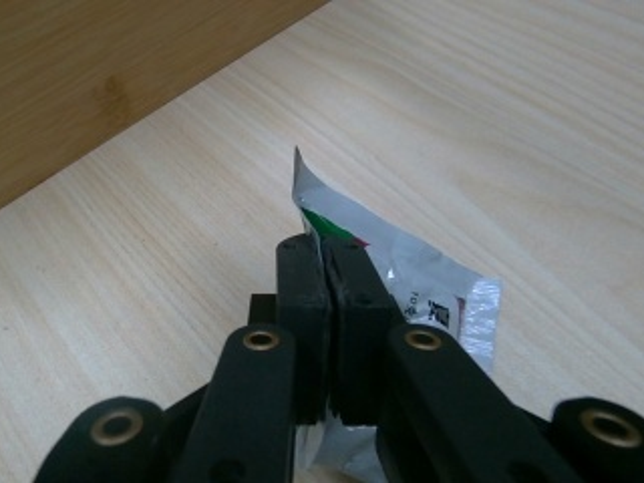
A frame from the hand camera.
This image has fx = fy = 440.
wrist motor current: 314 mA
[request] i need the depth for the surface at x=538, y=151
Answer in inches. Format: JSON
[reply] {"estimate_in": 6.7}
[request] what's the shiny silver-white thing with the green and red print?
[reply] a crinkled foil packet
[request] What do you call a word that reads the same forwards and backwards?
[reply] a palindrome
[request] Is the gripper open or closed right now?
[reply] The gripper is closed, with its jaws pinched together.
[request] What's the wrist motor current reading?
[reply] The wrist motor current reads 314 mA.
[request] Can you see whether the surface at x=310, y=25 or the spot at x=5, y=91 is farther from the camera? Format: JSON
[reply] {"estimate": "surface at x=310, y=25"}
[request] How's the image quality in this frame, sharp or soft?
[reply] It's a bit soft and low-res, though the main shapes are still clear.
